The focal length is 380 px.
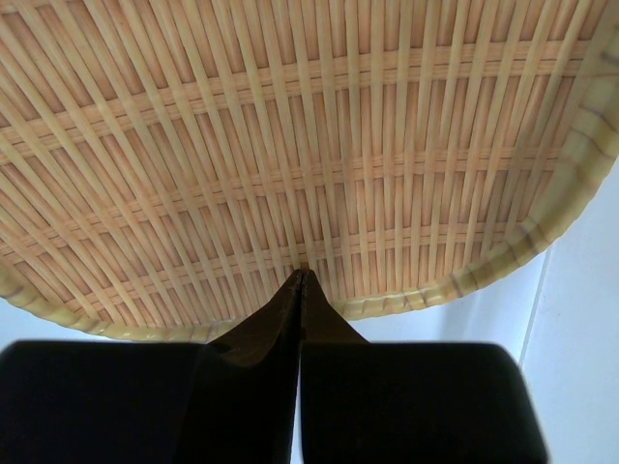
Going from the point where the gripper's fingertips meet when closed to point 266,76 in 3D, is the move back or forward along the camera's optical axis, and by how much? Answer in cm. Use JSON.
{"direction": "back", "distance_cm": 2.6}

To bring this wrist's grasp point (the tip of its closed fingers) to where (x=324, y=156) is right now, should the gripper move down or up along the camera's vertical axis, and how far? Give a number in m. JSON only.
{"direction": "up", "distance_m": 0.046}

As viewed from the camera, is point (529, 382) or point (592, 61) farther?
point (529, 382)

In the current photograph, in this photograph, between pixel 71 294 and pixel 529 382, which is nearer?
pixel 71 294

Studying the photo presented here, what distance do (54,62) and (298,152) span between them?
0.271ft

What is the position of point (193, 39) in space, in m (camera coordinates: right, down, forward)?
(-0.039, -0.060, 0.118)

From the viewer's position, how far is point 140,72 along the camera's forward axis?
12.3 centimetres

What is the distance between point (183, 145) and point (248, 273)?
0.187 ft

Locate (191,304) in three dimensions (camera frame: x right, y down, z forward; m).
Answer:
(-0.055, 0.033, 0.163)

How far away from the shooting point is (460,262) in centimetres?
16.1

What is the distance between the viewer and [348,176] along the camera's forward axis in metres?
0.143

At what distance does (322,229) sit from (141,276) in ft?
0.256

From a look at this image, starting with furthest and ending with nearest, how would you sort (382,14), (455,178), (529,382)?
(529,382)
(455,178)
(382,14)

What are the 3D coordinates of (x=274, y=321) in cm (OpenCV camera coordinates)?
(-1.1, 2.2, 9.2)

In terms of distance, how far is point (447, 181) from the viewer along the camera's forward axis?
146mm

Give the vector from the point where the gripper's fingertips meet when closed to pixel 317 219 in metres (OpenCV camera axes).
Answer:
(0.006, -0.023, 0.001)

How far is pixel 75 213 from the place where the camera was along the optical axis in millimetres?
145

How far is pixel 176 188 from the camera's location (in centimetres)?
14.3

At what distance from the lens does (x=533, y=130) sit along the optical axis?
13.6 centimetres

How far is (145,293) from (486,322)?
15.1 cm

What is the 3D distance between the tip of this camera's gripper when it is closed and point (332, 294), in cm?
1.9

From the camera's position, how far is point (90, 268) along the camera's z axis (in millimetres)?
155

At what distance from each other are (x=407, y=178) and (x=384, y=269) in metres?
0.040

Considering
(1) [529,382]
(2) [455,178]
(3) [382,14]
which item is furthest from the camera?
(1) [529,382]

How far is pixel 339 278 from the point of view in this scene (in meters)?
0.159

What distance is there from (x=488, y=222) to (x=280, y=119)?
3.63 inches
